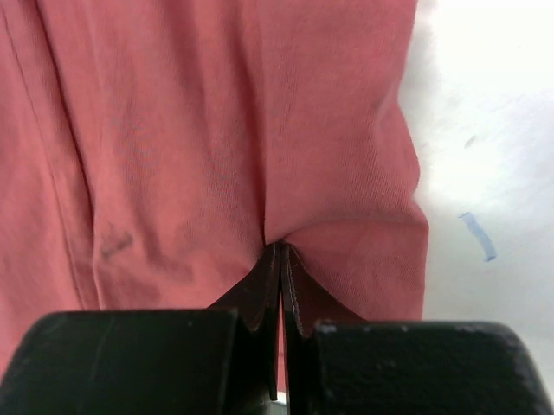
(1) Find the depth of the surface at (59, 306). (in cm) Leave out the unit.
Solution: 17.4
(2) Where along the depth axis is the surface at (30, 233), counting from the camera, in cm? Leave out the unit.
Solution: 16.3
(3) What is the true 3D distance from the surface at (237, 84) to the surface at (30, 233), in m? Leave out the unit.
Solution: 0.127
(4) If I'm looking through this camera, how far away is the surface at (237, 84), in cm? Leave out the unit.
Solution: 12.2
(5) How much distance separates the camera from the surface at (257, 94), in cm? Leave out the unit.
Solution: 12.3
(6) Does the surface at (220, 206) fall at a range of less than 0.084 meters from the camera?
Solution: No
